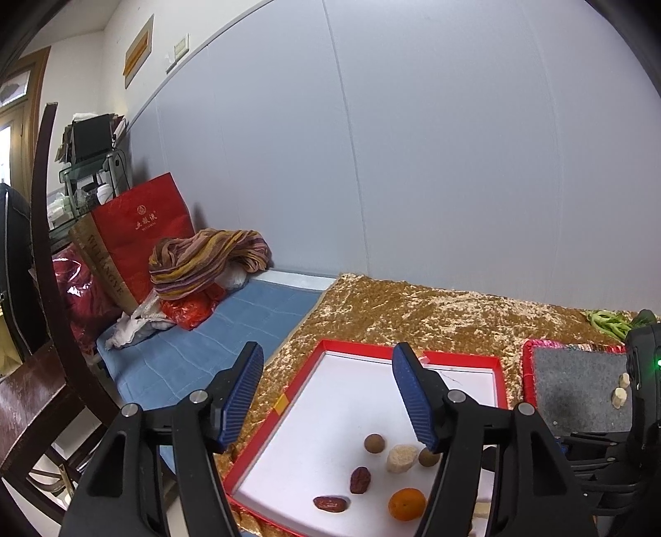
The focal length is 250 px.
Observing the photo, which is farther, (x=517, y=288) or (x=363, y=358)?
(x=517, y=288)

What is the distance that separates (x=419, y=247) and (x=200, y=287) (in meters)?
0.477

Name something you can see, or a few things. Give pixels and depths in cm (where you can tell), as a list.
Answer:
- blue mattress [215,351]: 42.4 cm
- red-rimmed white tray [450,357]: 30.1 cm
- dark wooden chair [58,317]
- red paper bag [141,231]: 53.6 cm
- grey mat [578,393]

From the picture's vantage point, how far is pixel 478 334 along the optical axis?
13.42 inches

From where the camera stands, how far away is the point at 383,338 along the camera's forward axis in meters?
0.384

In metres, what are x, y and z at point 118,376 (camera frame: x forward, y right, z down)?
(0.354, -0.418, 0.193)

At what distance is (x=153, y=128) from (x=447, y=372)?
1217mm

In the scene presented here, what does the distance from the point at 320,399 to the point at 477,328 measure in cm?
26.5

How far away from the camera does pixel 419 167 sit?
397 mm

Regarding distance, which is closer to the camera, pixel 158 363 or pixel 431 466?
pixel 431 466

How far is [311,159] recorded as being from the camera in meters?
0.491

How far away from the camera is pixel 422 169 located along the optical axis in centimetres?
39.6

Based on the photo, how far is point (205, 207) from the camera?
73.3cm

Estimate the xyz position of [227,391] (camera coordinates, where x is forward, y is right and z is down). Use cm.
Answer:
(7.4, -3.3, 3.7)

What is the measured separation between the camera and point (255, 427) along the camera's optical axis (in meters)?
0.270

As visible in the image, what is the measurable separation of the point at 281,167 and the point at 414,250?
34.1 cm

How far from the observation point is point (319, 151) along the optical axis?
47.4 cm

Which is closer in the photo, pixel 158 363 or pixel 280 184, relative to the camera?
pixel 158 363
